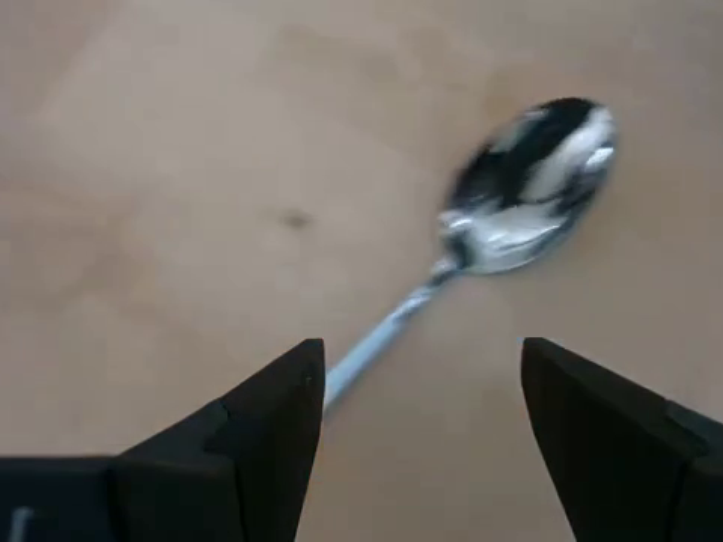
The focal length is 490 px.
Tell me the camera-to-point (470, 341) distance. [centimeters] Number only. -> 13.7
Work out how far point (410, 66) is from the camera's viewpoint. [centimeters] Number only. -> 15.6
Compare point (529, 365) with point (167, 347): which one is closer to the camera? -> point (529, 365)
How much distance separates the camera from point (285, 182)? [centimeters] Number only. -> 14.9
